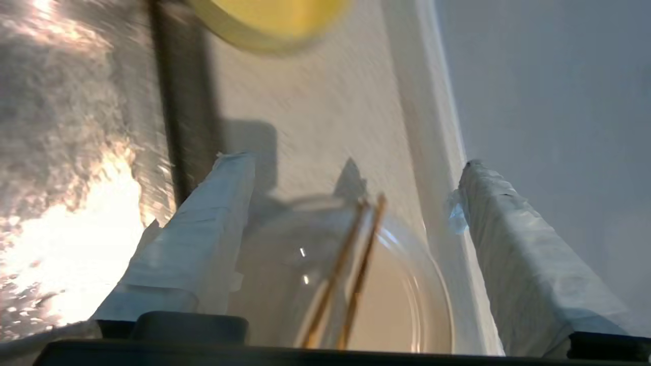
**Determine whether the spot at (307, 287) is located at a distance greater than 490 millimetres from the camera.**
no

**Give the depth of the spot at (315, 230) relative to the camera. (Unit: mm) Reply in plain English.**
The estimated depth of the spot at (315, 230) from the camera is 246 millimetres.

**Checking: how far is the spot at (254, 292) from the spot at (307, 287)? (Unit: mm) Reply in plain English.**
In the real scene, the spot at (254, 292) and the spot at (307, 287) are separated by 39 millimetres, point to point.

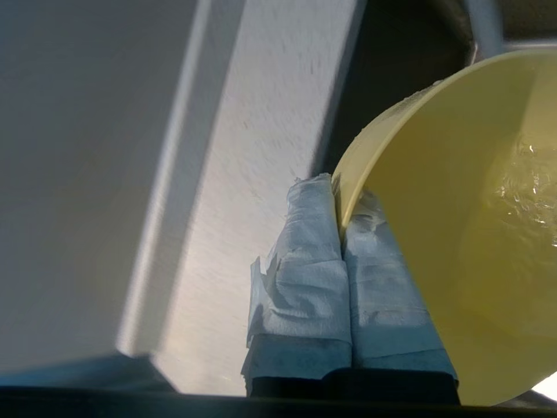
**Determine whether the spot at (164, 215) is located at a distance greater than 680 millimetres from the camera.**
no

**Give the depth of the spot at (191, 216) relative to the camera. (Unit: mm) Reply in plain English.**
The estimated depth of the spot at (191, 216) from the camera is 426 millimetres.

**Checking: how far is the spot at (164, 215) from the spot at (135, 329)? (Unit: mm) Reply in plain English.**
In the real scene, the spot at (164, 215) and the spot at (135, 329) are separated by 135 millimetres, point to point.

